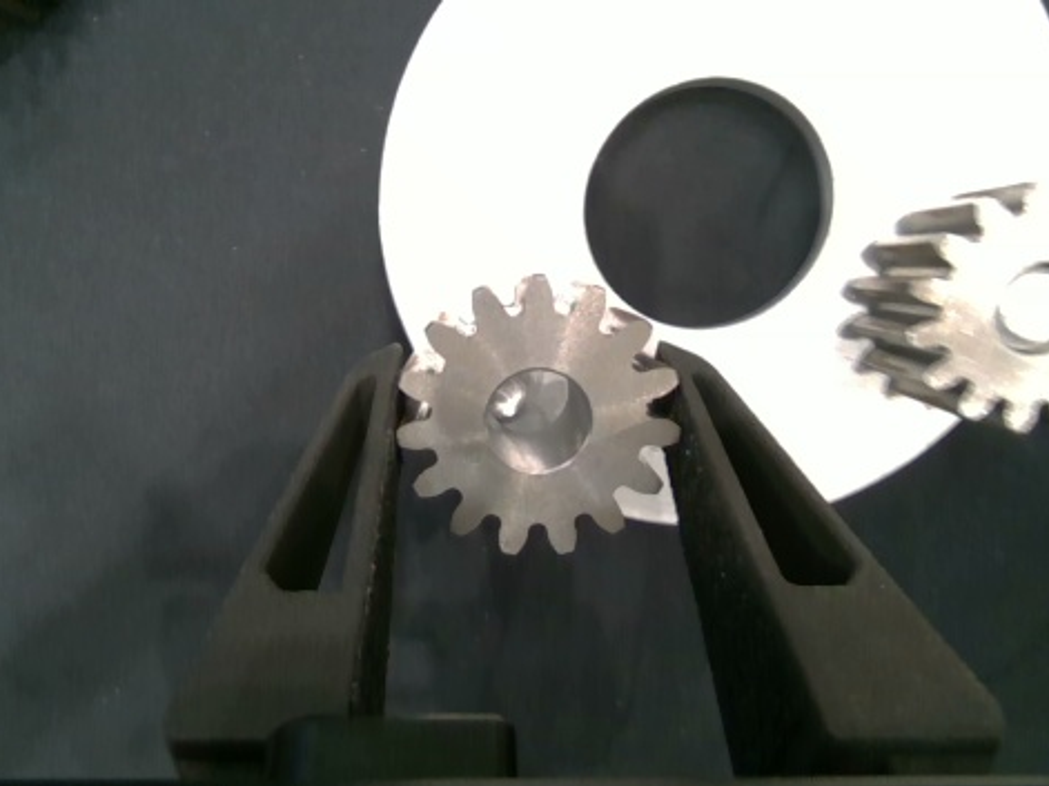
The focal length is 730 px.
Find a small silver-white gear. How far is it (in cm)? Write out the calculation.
Pixel: (535, 381)
Opposite edges: (532, 277), (542, 524)
Size in the image = √((542 − 532)² + (524 − 277)²) = 247 px
True size ≈ 3.6 cm
Distance from the camera = focal length × true size / size in the image = 730 × 3.6 / 247 = 10.6 cm
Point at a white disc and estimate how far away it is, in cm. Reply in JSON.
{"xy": [923, 81], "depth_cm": 13.9}
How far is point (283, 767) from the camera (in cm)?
6.0
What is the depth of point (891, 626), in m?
0.070
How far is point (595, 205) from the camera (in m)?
0.157
